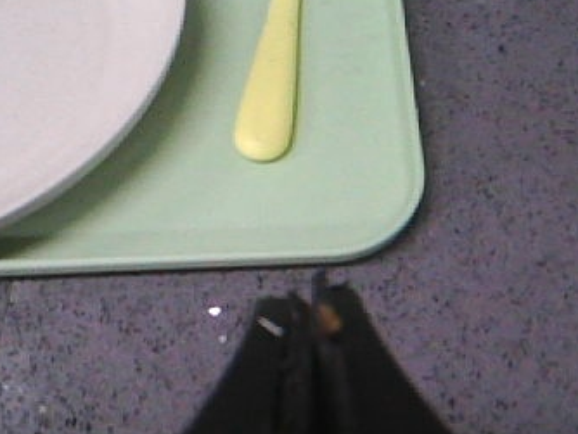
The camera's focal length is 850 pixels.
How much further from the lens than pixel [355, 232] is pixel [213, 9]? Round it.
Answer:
6 centimeters
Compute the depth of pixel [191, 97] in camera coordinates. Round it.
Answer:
34 centimeters
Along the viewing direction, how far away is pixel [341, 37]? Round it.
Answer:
36 centimeters
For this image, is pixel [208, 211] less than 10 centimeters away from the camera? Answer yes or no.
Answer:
No
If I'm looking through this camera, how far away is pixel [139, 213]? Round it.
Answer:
32 centimeters
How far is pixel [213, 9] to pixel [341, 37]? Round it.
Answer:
6 centimeters
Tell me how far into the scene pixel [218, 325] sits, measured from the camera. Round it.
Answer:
30 centimeters
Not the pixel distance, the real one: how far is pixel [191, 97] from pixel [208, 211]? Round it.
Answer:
6 centimeters
